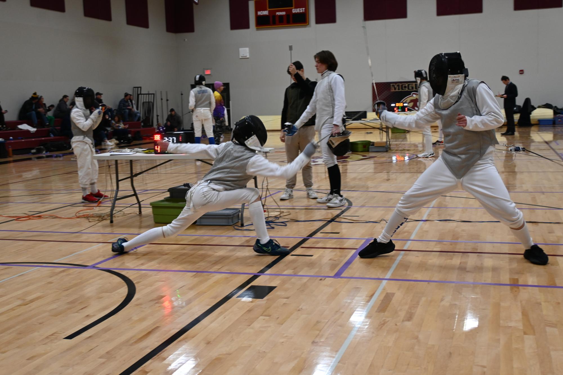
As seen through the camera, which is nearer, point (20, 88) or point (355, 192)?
point (355, 192)

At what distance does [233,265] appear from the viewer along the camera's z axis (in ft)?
12.5

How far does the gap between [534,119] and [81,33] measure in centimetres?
1452

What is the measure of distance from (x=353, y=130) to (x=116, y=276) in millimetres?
15398

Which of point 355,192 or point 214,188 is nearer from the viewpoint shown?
point 214,188

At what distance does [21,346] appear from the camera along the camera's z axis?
8.61 feet

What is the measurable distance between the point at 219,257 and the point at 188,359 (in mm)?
1654

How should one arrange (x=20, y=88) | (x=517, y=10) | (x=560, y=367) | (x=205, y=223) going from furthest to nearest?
(x=517, y=10) → (x=20, y=88) → (x=205, y=223) → (x=560, y=367)

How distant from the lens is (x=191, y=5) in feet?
67.8

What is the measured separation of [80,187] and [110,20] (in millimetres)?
11826

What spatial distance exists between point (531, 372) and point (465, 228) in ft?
8.33

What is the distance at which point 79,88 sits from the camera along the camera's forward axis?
623cm

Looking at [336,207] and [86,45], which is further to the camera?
[86,45]

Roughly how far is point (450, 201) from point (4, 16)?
43.3 ft

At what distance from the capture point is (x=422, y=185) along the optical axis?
3.47 metres

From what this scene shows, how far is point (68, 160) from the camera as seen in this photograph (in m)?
11.9

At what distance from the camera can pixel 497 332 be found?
99.3 inches

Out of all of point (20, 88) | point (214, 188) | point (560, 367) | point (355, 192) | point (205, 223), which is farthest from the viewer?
point (20, 88)

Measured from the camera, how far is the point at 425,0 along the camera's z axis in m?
18.1

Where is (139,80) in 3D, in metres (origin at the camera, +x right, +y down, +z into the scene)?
(-5.15, -3.89, 19.30)

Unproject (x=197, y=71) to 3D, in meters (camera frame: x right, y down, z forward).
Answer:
(-3.36, -4.62, 21.08)

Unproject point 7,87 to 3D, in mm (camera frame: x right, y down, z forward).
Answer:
(-7346, -2686, 14188)

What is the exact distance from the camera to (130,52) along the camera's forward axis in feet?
61.4
